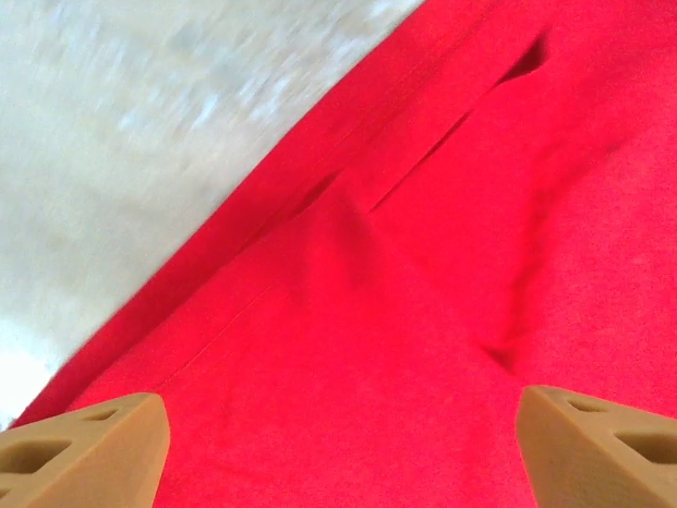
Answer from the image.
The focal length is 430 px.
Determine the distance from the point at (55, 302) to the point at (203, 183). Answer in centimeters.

5.5

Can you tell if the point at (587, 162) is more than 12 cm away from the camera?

Yes.

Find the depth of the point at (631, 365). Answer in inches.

7.7

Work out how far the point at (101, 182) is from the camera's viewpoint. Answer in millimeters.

123

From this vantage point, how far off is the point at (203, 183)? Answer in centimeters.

13.3

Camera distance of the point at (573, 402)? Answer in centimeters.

8.1

